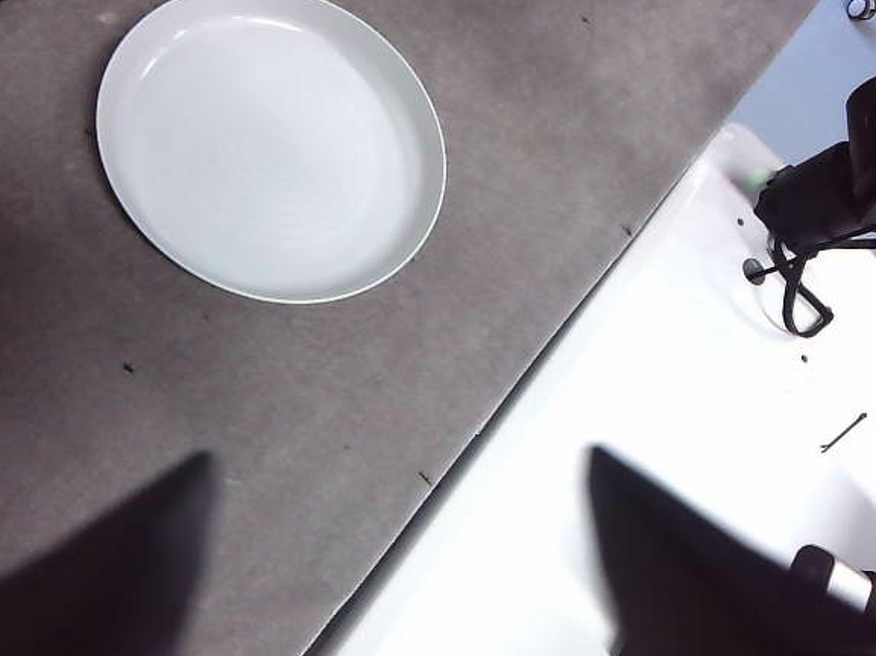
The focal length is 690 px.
vertical gripper-frame offset to the plate at [270, 138]? Report lengths in cm. Up: 2.1 centimeters
remaining gripper advance to the plate at [270, 138]? Report lengths in cm. 28.4 centimeters
From the wrist camera view, is the plate at [270, 138] on the gripper's left side? (yes/no) Yes
